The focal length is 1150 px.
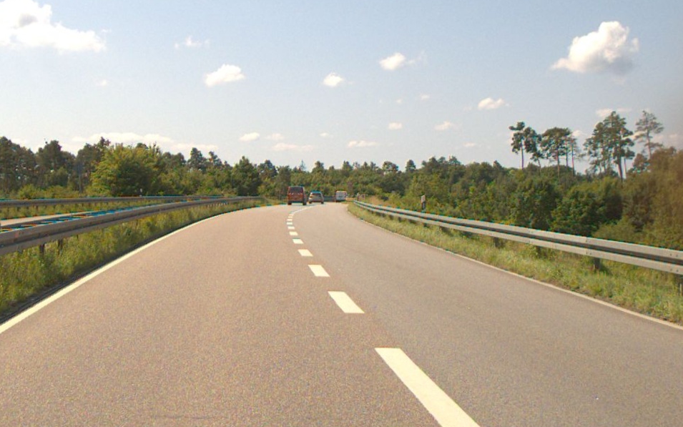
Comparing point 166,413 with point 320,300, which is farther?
point 320,300

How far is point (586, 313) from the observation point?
15341 mm

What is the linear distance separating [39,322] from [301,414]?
5529 millimetres

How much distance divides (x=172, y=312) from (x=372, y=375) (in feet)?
16.1

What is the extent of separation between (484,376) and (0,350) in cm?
435

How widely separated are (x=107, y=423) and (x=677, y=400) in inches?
169

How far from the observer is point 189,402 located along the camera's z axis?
8244 mm

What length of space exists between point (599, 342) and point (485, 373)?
2.78 m

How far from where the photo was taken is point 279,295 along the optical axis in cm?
1647

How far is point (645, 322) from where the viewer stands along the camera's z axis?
47.1 ft

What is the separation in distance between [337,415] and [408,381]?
165cm

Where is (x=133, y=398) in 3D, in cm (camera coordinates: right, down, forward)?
(-153, 129, 841)

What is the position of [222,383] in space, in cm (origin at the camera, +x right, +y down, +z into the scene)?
(-94, 126, 902)

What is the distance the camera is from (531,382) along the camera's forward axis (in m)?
9.62

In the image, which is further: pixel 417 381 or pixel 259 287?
pixel 259 287

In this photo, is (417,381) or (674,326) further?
(674,326)

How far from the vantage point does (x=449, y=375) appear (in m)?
9.77

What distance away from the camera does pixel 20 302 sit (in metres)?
14.4

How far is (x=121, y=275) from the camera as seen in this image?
19.3 m

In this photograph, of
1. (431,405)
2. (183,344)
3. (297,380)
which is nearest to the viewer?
(431,405)

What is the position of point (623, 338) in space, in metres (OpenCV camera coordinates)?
(2.98, 1.26, 12.63)

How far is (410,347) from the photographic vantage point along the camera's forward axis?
11.4 meters

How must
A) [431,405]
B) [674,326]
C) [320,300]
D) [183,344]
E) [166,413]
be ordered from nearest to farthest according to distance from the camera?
[166,413]
[431,405]
[183,344]
[674,326]
[320,300]
